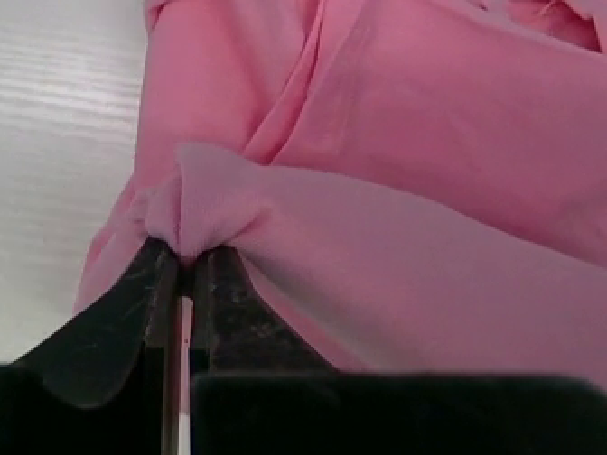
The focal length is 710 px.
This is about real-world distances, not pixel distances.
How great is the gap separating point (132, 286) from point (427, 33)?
0.605ft

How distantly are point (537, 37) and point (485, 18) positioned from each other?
2.1 centimetres

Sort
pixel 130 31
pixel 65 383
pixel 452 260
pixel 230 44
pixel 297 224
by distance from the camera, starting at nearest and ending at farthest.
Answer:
1. pixel 65 383
2. pixel 297 224
3. pixel 452 260
4. pixel 230 44
5. pixel 130 31

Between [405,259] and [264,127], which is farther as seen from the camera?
[264,127]

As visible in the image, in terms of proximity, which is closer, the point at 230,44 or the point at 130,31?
the point at 230,44

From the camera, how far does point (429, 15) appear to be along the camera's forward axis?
10.19 inches

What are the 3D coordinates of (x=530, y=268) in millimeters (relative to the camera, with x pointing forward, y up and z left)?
(198, -10, -60)

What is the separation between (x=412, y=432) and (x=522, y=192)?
0.251 m

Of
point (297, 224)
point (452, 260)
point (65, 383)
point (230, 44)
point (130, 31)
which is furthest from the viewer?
point (130, 31)

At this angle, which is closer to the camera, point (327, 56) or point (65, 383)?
point (65, 383)

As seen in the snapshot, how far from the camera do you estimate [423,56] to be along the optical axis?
259mm

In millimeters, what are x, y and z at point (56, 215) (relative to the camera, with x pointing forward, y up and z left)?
(282, 5, 101)

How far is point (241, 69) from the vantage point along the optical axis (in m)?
0.246

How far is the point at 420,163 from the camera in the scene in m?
0.267

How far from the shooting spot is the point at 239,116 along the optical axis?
25.0 centimetres

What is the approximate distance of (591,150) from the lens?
10.66 inches

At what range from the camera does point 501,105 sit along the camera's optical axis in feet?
0.871

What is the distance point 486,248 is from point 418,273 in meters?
0.024

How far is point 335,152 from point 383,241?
0.094 metres

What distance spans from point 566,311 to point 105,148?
0.583 ft

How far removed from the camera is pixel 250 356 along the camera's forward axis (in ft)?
0.274

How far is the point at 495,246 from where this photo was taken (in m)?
0.192

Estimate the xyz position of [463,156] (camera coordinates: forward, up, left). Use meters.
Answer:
(0.267, 0.027, -0.058)
